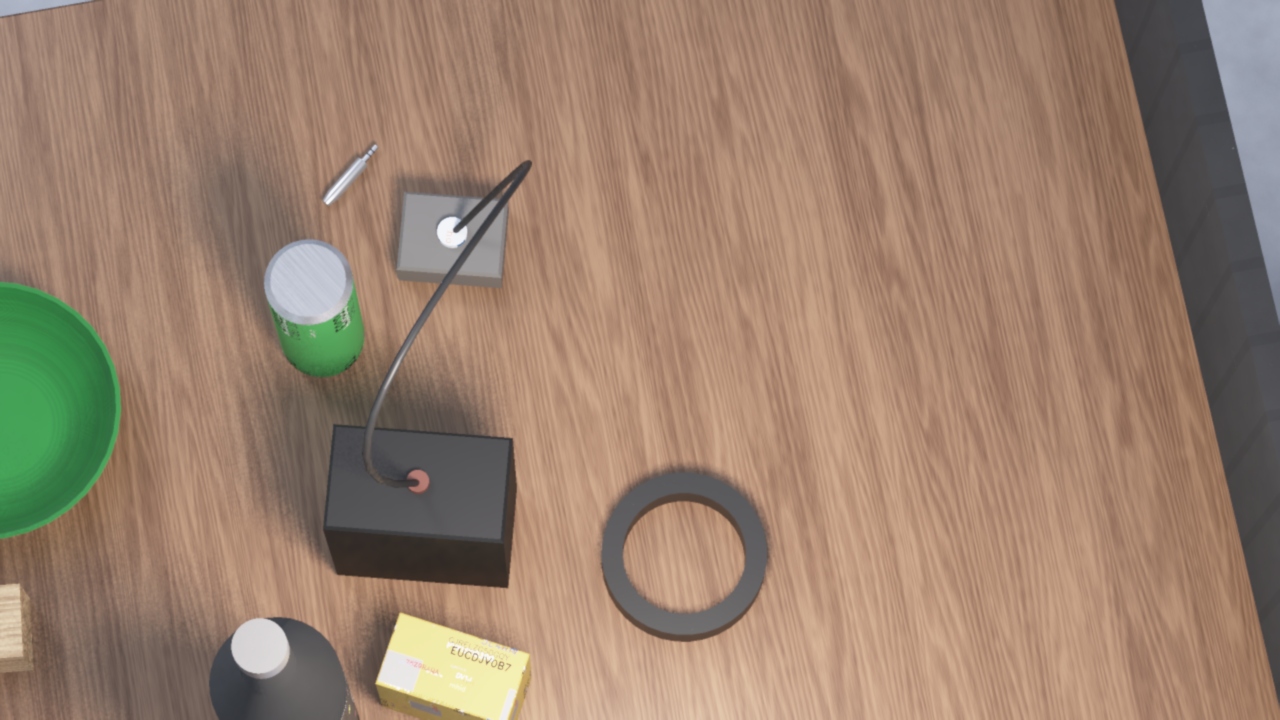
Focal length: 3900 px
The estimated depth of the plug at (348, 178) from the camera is 2.5 metres.
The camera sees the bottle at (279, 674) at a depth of 2.1 metres.
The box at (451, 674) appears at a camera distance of 2.3 metres.
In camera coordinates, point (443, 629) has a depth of 2.3 metres.
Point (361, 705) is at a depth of 2.4 metres.
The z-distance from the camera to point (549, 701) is 2.4 metres.
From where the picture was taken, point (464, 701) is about 2.3 metres away.
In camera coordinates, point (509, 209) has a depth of 2.5 metres.
